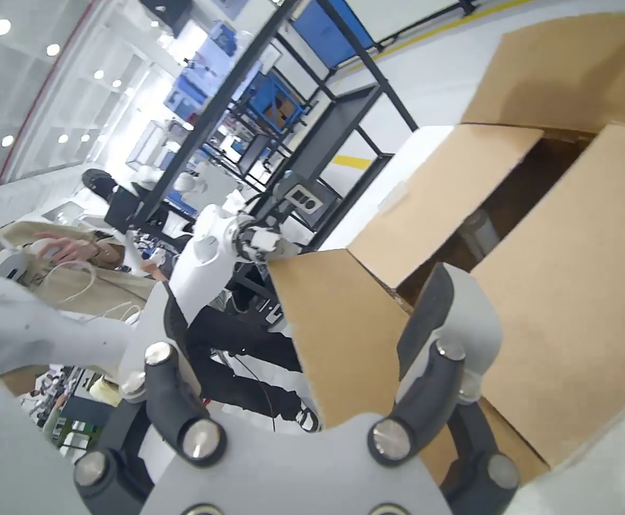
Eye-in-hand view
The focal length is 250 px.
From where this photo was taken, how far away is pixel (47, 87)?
About 124.8 in.

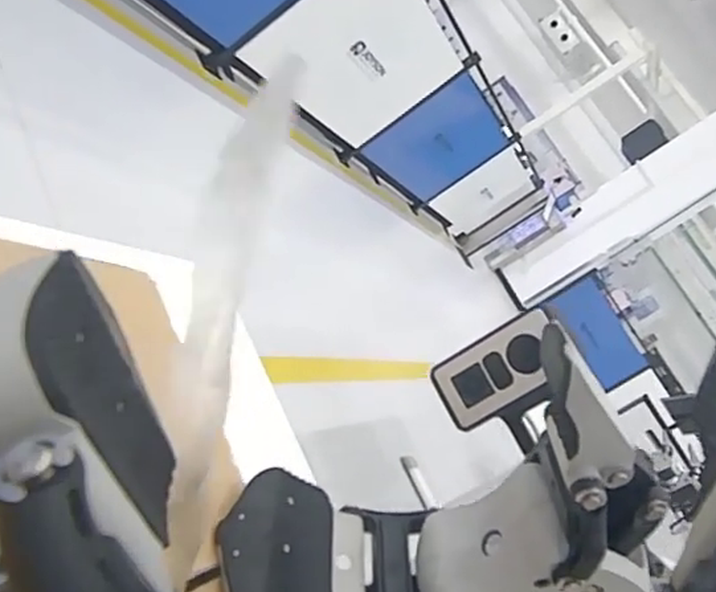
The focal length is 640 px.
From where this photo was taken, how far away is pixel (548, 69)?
About 237.7 in.

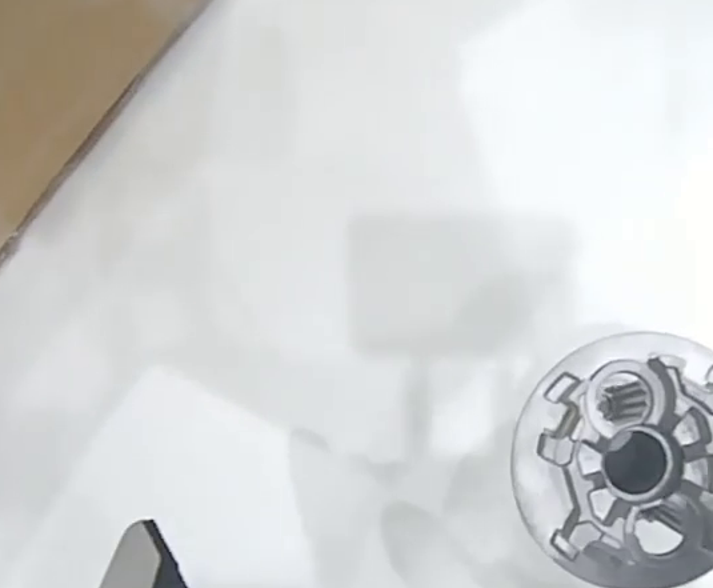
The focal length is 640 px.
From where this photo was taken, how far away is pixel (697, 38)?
About 7.6 in.

